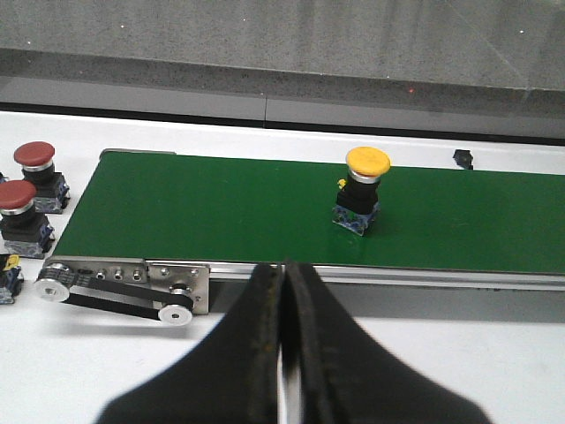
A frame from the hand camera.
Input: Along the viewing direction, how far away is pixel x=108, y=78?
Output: Approximately 0.605 m.
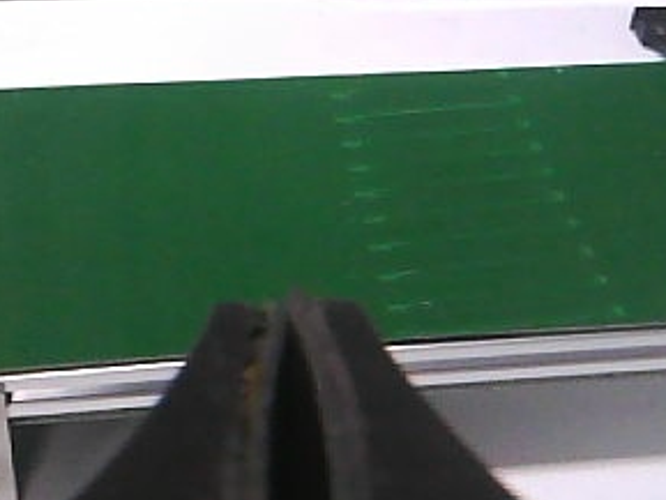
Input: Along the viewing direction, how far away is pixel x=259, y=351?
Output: Approximately 0.105 m.
